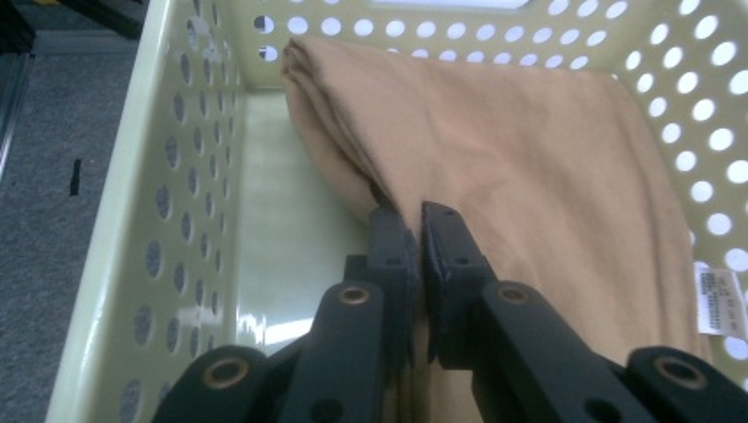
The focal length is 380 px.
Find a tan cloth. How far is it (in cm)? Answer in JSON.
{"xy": [512, 143], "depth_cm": 18.0}
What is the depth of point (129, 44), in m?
1.038
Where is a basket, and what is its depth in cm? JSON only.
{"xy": [226, 233], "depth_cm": 14.8}
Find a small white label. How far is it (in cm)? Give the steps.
Position in the image: (724, 319)
Opposite edges: (719, 270), (724, 335)
Size in the image = √((724 - 719)² + (335 - 270)²) = 65 px
Real size ≈ 2.4 cm
Depth = focal length · real size / size in the image = 380 · 2.4 / 65 = 14.0 cm
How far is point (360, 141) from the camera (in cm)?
11.9
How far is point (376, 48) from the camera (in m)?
0.184
